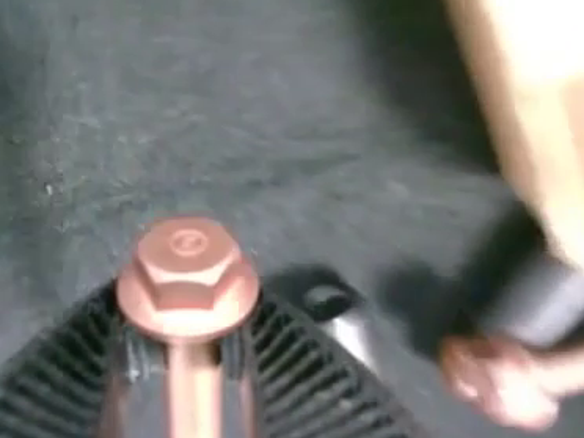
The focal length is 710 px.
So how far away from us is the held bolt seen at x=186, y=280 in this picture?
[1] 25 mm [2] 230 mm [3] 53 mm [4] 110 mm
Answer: 4
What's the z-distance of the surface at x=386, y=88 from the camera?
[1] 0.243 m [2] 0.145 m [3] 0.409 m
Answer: 2
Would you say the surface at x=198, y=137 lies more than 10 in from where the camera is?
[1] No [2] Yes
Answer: 1
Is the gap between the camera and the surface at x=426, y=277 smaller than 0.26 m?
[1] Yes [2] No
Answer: 1
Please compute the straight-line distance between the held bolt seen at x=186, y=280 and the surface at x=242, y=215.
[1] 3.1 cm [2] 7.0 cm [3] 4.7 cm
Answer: 3
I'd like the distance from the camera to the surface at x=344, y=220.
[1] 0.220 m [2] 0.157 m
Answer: 2
